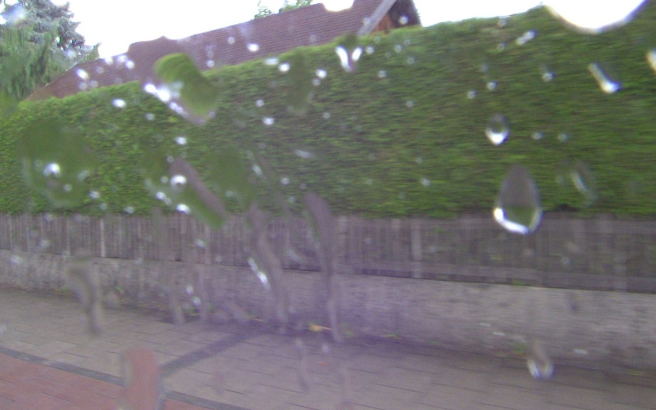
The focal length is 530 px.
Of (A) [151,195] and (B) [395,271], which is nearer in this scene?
(B) [395,271]

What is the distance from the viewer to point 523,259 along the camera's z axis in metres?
4.45

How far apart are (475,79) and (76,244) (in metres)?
5.56

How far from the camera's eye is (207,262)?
589 centimetres

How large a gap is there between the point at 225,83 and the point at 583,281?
3900 millimetres

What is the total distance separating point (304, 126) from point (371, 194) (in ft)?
3.11

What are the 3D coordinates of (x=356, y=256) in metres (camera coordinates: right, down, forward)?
(0.26, 0.47, 5.06)

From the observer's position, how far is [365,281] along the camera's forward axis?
4898mm

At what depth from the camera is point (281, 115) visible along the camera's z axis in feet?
17.4

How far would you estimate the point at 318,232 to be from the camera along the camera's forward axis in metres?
5.23

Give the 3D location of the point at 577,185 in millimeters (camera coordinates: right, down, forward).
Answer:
(1846, -139, 4052)

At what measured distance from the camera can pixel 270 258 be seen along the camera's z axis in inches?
215

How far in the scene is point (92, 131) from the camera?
6.72 m

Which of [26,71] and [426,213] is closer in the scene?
[426,213]

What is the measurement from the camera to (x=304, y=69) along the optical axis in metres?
5.22

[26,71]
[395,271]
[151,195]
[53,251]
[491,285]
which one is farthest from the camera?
[26,71]

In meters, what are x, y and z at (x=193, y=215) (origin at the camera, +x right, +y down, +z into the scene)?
(-1.52, 0.11, 5.95)

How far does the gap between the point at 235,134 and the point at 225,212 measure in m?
0.83

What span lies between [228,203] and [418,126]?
2.22 meters

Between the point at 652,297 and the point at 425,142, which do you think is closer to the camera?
the point at 652,297

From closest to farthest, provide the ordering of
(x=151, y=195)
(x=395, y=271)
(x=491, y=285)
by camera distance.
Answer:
(x=491, y=285) → (x=395, y=271) → (x=151, y=195)

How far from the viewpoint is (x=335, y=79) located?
5.00m

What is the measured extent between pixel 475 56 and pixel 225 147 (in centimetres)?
268
